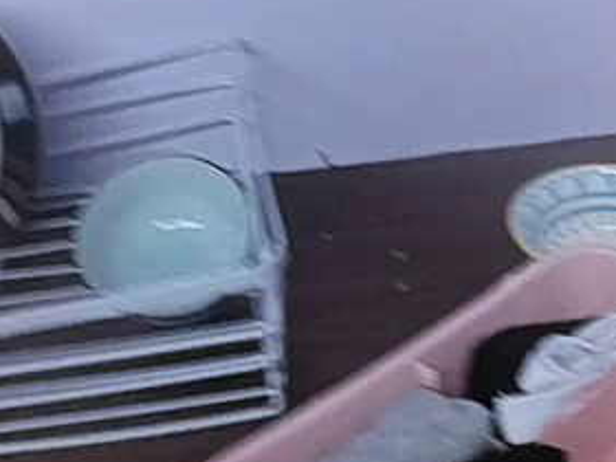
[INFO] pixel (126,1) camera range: 0.543m
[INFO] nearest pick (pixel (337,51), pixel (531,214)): Pixel (531,214)
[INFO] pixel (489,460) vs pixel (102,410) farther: Pixel (102,410)
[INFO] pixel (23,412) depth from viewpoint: 0.431m
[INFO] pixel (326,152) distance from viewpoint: 0.615m
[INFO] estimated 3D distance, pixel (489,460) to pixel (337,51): 0.378m
